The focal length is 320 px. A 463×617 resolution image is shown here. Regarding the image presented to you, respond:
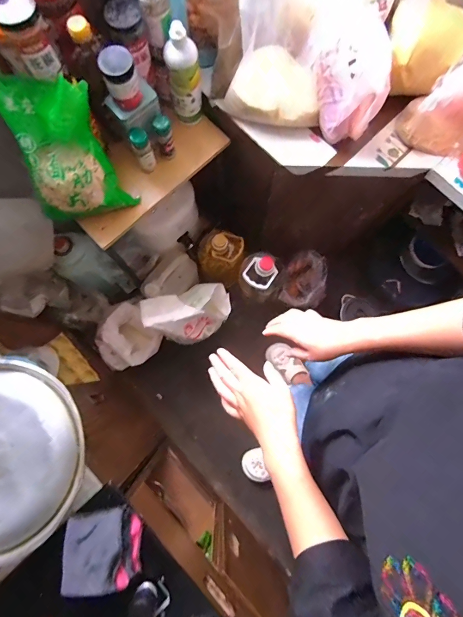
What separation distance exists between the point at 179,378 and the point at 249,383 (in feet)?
3.094

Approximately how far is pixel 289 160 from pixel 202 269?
0.551m

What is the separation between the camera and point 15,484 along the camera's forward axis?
0.493m

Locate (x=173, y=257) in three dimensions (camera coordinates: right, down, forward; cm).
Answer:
(-20.6, -18.1, 113.4)

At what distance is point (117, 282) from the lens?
1093 millimetres

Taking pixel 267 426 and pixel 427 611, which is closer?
pixel 427 611

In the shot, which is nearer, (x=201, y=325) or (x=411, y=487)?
(x=411, y=487)

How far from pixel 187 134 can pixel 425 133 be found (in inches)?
20.99

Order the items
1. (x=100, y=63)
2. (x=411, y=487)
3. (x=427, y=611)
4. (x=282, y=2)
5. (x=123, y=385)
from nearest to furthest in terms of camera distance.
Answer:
(x=427, y=611), (x=411, y=487), (x=100, y=63), (x=282, y=2), (x=123, y=385)

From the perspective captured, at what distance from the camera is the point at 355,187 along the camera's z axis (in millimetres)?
1080

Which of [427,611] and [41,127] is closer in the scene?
[427,611]

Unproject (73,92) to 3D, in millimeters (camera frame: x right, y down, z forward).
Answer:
(-262, -358, 533)

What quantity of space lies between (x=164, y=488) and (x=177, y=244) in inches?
32.52

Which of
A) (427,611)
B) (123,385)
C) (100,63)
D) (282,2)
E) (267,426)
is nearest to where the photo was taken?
(427,611)

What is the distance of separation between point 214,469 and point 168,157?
3.683ft

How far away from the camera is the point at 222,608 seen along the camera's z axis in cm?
65.9

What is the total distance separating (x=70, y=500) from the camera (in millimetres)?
507

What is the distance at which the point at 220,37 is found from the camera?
0.664m

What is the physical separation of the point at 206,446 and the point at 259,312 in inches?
23.00

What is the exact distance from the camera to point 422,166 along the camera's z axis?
733mm

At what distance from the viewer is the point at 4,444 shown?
506 mm

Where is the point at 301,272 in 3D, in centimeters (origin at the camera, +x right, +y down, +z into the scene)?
(27.0, -13.9, 125.1)

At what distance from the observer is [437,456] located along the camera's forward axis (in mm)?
243
